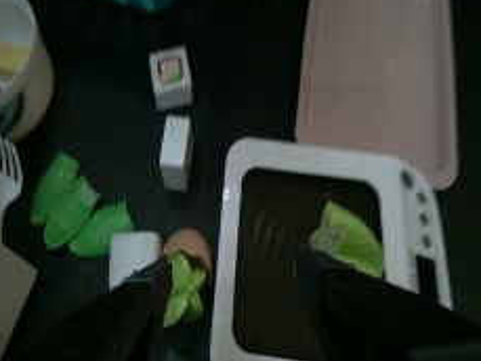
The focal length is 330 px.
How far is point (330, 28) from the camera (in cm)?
34.6
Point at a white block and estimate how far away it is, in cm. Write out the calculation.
Location: (171, 70)
Edges: (154, 81), (189, 75)
Size in pixels = sqrt((189 - 154)^2 + (81 - 75)^2) = 36 px
True size ≈ 3.3 cm
Depth = focal length * true size / size in pixels = 330 * 3.3 / 36 = 30.2 cm
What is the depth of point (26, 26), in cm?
30.2
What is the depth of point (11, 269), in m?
0.24
